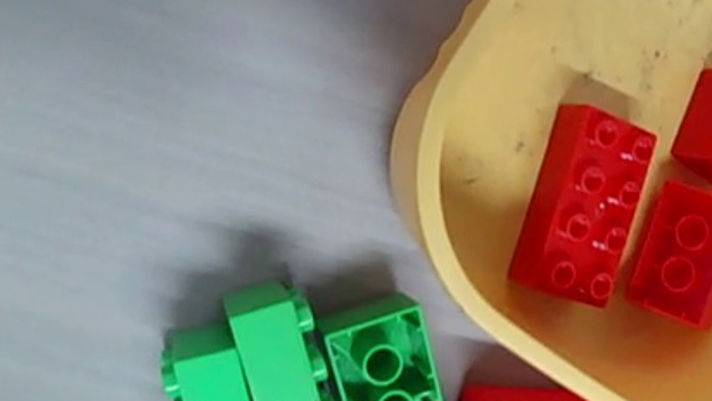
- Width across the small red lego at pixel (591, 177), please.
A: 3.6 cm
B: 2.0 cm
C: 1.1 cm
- A
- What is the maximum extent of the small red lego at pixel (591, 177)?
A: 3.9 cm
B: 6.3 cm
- B
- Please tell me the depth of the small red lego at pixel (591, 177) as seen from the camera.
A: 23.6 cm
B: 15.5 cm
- A
